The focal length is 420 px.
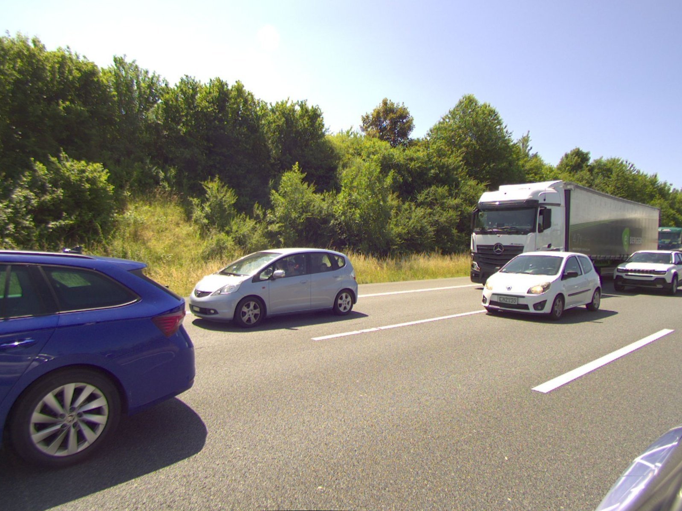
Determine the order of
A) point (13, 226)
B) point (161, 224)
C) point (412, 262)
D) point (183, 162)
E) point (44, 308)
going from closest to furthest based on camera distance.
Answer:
point (44, 308) → point (13, 226) → point (161, 224) → point (412, 262) → point (183, 162)

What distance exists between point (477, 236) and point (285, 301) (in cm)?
1023

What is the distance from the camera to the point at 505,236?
15614mm

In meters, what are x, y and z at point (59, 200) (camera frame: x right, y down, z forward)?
(-10.87, -2.03, 15.54)

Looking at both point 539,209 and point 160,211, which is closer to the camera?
point 539,209

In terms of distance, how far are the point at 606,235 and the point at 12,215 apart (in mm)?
23700

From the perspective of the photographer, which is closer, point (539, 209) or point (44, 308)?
point (44, 308)

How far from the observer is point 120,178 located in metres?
20.9

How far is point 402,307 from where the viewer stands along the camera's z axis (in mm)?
11030

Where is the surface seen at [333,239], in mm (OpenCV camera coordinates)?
(-484, -895, 24650)

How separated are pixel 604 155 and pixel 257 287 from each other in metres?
79.1

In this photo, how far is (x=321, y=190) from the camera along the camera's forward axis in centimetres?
2929

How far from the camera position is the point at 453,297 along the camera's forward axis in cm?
1326

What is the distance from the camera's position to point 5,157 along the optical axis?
59.1 ft

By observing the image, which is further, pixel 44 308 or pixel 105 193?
pixel 105 193

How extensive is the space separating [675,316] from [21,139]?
2430 centimetres

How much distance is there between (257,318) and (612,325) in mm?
7063

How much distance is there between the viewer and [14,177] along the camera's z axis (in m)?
17.3

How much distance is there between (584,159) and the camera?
62.0m

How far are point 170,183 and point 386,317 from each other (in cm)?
1730

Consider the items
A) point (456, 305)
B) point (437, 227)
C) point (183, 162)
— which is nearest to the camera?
point (456, 305)

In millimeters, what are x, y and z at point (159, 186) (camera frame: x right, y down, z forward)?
(-9748, -3552, 21962)

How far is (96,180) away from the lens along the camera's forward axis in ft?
53.3
